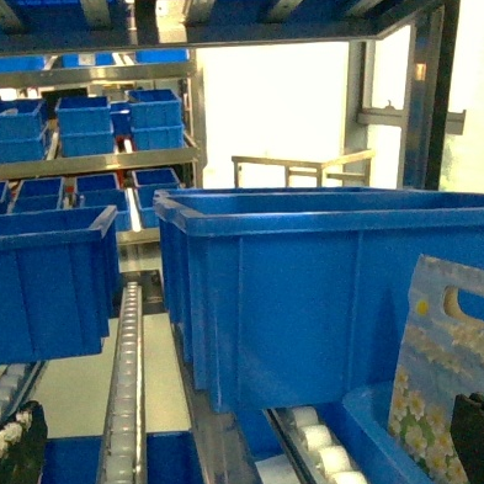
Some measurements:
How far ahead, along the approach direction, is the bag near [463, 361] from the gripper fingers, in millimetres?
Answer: 172 millimetres
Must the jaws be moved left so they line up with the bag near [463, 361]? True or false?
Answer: false
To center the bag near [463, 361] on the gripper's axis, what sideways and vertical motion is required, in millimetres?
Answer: right by 148 millimetres, then down by 118 millimetres
